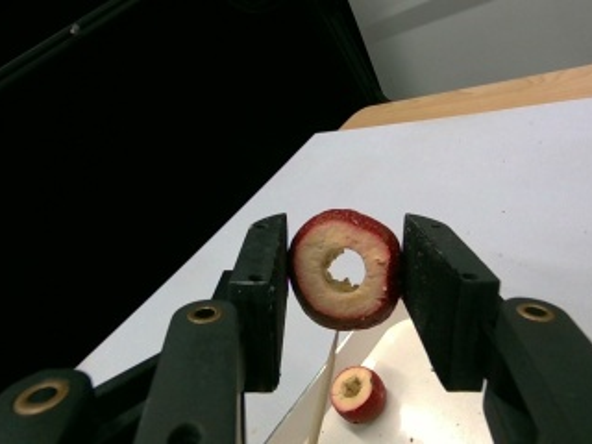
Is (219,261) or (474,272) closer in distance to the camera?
(474,272)

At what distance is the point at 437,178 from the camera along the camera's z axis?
350 millimetres

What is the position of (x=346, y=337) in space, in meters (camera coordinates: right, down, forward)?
(0.035, 0.079, 0.272)

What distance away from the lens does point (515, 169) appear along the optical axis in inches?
11.86

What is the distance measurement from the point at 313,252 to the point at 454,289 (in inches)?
1.11

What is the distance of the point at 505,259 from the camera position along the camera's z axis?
0.799 ft

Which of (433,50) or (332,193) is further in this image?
(433,50)

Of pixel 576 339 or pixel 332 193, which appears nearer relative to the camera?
pixel 576 339

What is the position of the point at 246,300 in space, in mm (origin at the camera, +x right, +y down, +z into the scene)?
(-9, 14, 72)

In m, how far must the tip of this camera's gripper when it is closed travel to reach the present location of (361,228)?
0.030

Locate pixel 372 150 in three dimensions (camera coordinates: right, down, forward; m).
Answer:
(0.090, -0.084, 0.470)

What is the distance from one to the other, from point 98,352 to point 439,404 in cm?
41.6

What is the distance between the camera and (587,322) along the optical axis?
188 millimetres

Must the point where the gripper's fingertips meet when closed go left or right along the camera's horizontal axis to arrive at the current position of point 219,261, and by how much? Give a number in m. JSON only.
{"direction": "left", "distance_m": 0.103}

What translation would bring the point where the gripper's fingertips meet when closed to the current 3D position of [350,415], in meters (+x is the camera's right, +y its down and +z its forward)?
(0.015, 0.093, 0.094)

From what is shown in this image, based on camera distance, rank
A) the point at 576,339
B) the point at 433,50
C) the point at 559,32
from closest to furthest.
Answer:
the point at 576,339, the point at 559,32, the point at 433,50

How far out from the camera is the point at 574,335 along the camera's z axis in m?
0.060

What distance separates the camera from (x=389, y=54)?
1.621 m

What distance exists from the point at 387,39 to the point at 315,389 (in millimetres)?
1636

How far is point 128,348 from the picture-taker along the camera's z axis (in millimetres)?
443

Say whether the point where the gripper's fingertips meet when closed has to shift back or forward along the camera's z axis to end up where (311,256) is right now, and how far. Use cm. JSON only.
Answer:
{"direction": "back", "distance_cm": 2.8}

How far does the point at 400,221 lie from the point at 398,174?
76 mm

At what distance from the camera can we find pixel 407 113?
528mm

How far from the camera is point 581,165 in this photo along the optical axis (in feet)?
0.867

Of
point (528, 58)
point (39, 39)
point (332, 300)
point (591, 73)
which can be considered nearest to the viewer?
point (332, 300)

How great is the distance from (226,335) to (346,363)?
0.197 m

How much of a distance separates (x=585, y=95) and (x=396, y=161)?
175 millimetres
